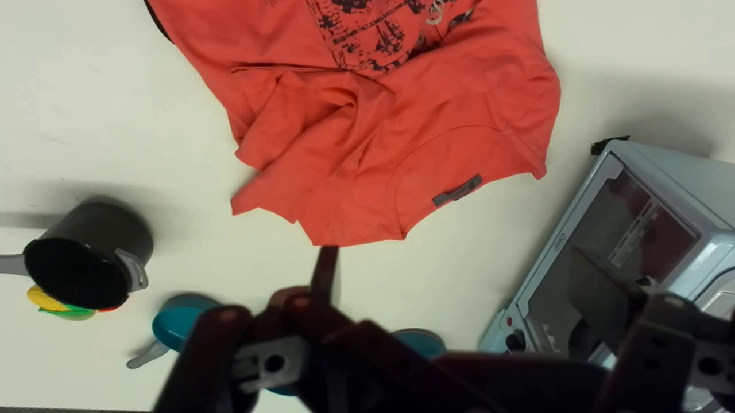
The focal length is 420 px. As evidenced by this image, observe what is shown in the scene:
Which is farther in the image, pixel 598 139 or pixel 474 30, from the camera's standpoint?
pixel 598 139

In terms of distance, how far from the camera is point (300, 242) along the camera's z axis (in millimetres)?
579

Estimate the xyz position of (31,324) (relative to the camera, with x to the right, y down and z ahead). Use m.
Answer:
(-0.522, 0.179, 0.651)

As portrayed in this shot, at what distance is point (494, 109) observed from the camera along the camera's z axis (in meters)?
0.467

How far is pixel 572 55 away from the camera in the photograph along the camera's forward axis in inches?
17.52

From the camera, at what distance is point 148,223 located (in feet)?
1.804

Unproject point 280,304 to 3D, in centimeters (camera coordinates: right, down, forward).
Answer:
(-2.4, 2.6, 11.5)

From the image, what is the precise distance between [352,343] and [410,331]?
636 millimetres

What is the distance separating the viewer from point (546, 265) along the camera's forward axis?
548mm

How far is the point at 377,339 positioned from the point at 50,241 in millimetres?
511

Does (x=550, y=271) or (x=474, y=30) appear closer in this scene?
(x=474, y=30)

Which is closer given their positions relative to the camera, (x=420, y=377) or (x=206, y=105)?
(x=420, y=377)

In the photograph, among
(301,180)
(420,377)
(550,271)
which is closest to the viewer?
(420,377)

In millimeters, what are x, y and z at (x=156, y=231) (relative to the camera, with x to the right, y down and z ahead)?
(-282, 30, 558)

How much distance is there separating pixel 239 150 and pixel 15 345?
1.817ft

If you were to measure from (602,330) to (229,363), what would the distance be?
113 mm

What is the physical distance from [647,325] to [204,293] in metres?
0.623

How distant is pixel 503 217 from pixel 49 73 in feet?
1.799

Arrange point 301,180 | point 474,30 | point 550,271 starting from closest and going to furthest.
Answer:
1. point 474,30
2. point 301,180
3. point 550,271

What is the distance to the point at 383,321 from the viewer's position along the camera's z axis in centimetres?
67.8

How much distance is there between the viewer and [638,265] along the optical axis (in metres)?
0.409

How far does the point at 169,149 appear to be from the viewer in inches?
19.33

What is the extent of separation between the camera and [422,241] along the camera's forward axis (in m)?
0.585
